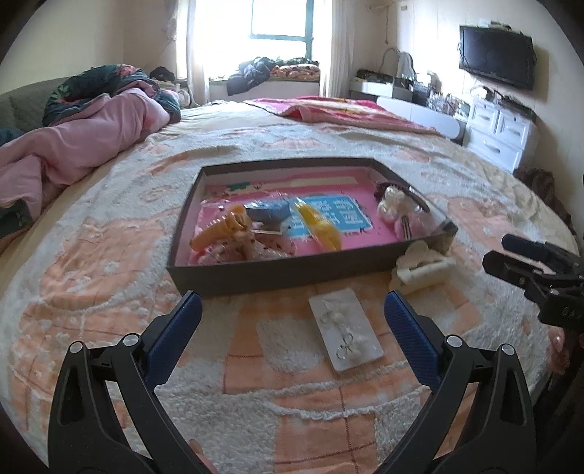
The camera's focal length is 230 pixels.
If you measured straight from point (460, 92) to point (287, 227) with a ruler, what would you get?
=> Around 2.331 m.
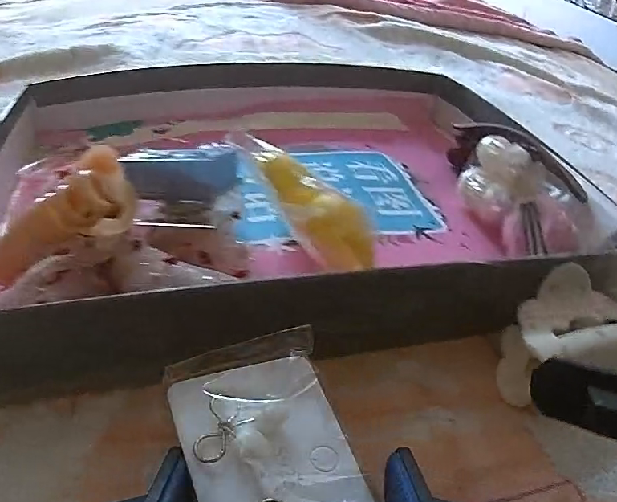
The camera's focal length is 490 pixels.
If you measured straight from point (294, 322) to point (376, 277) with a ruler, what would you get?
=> Around 0.028 m.
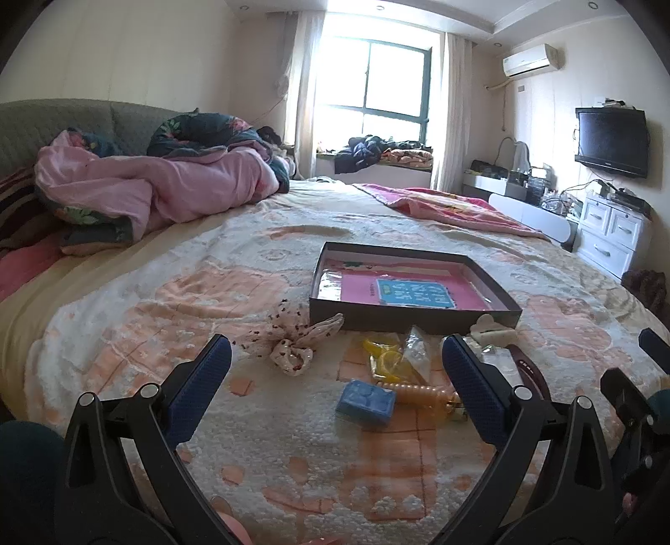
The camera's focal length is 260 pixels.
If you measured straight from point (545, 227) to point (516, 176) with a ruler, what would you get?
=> Around 0.920 m.
